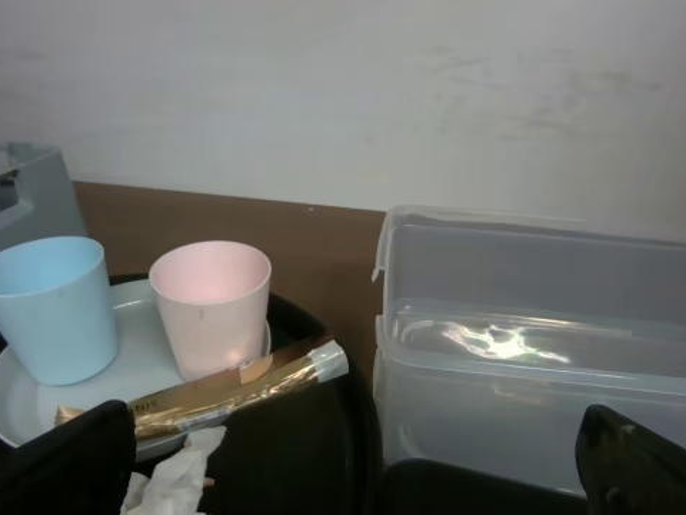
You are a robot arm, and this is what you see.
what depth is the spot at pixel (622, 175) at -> Around 0.550 meters
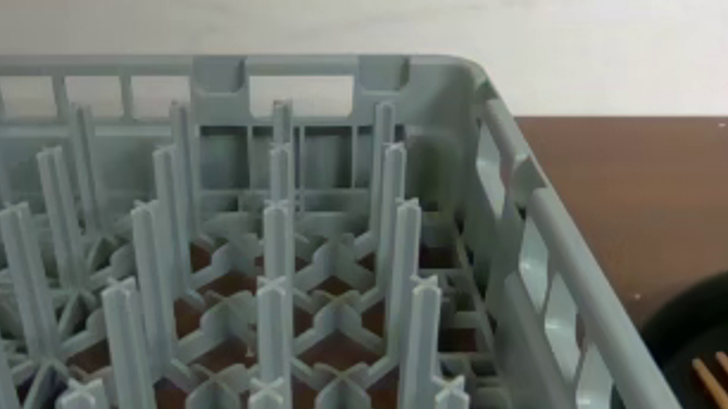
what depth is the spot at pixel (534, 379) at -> Around 0.298 meters
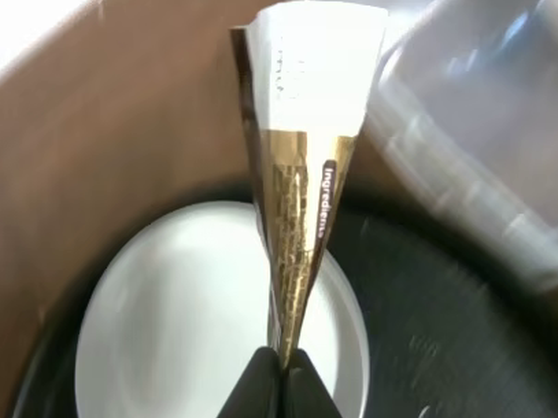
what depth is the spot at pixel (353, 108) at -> Around 0.093 meters
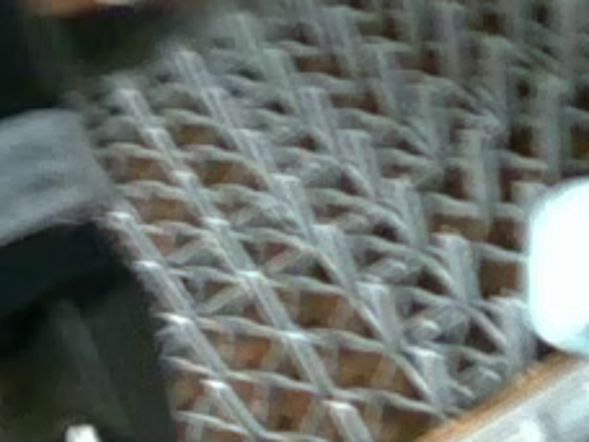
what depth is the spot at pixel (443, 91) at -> Around 0.662 meters
